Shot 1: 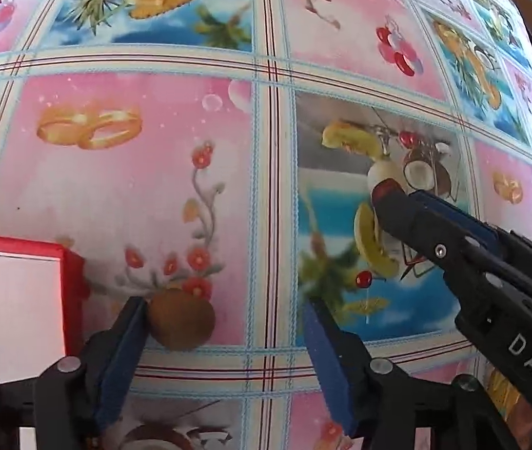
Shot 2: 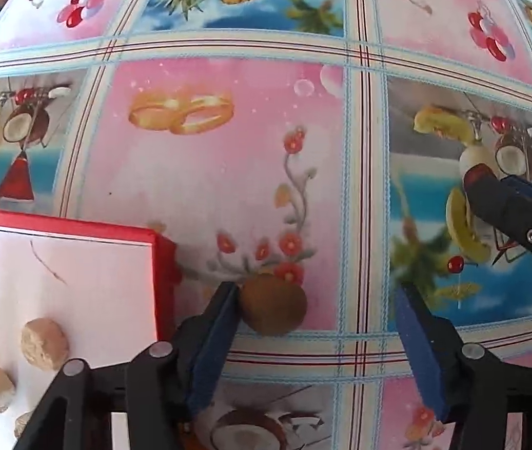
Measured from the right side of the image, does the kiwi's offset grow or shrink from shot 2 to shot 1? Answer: grow
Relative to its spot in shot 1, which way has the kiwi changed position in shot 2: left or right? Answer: right
